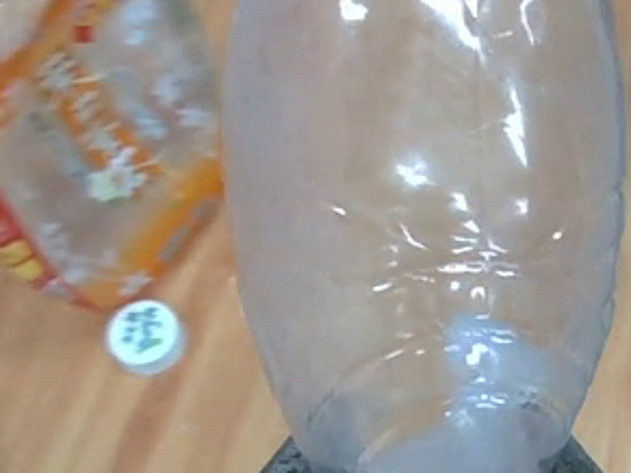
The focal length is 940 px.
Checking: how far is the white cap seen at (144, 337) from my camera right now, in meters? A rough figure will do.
0.39 meters

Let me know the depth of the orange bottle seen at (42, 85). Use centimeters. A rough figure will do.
31 centimeters

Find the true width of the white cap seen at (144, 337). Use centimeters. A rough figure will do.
3 centimeters

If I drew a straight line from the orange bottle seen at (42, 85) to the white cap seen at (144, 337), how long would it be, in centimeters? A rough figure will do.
11 centimeters

